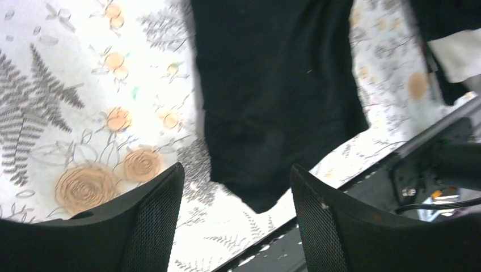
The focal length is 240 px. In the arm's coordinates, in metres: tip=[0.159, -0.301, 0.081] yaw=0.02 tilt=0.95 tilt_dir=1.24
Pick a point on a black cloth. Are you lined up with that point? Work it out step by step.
Black cloth: pixel (283, 107)
Spot straight below the gripper: (203, 159)
Error right in the picture ≈ 0.080 m
Error up in the picture ≈ 0.048 m
Picture right, in the arm's axes = (cos(yaw), sin(yaw)) = (cos(0.02), sin(0.02)) = (1.000, 0.020)
Picture up, in the arm's axes = (-sin(yaw), cos(yaw)) = (-0.020, 1.000)
Move = error right × picture right + error up × picture up = 0.080 × (1.000, 0.020) + 0.048 × (-0.020, 1.000) = (0.079, 0.050) m
Goal = tip + move = (0.159, -0.301) + (0.079, 0.050) = (0.238, -0.251) m
Distance to move = √(0.079² + 0.050²) = 0.093 m
Lined up (within 0.02 m)? 0.093 ≥ 0.02, so no
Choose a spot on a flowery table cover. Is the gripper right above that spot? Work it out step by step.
Flowery table cover: pixel (101, 98)
Spot straight below the gripper: (203, 159)
Error right in the picture ≈ -0.078 m
Error up in the picture ≈ 0.049 m
Picture right, in the arm's axes = (cos(yaw), sin(yaw)) = (cos(0.02), sin(0.02)) = (1.000, 0.020)
Picture up, in the arm's axes = (-sin(yaw), cos(yaw)) = (-0.020, 1.000)
Move = error right × picture right + error up × picture up = -0.078 × (1.000, 0.020) + 0.049 × (-0.020, 1.000) = (-0.079, 0.047) m
Goal = tip + move = (0.159, -0.301) + (-0.079, 0.047) = (0.080, -0.254) m
Distance to move = √((-0.079)² + 0.047²) = 0.092 m
Lined up (within 0.02 m)? 0.092 ≥ 0.02, so no
